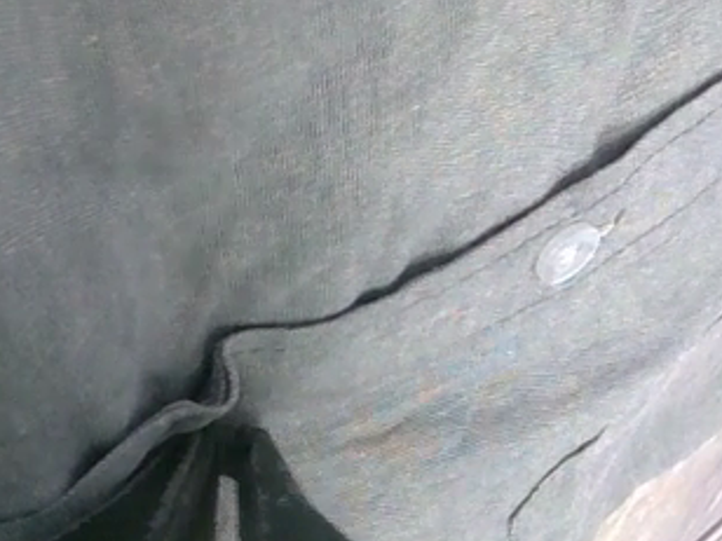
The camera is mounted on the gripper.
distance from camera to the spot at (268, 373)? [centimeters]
13.5

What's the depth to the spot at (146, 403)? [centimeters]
12.0

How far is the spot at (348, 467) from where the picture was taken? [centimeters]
16.1

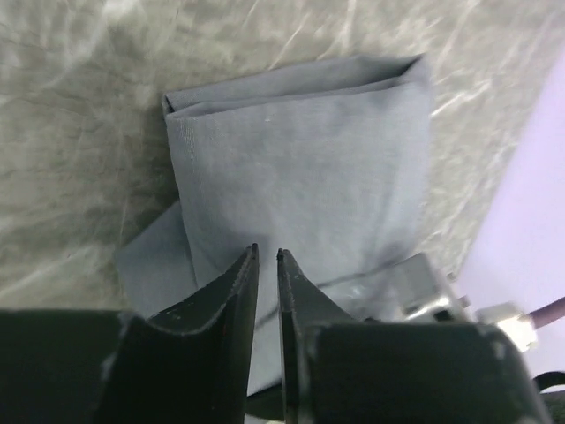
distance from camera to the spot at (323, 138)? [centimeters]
16.7

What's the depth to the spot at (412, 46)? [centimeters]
27.2

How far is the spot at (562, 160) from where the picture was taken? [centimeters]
59.2

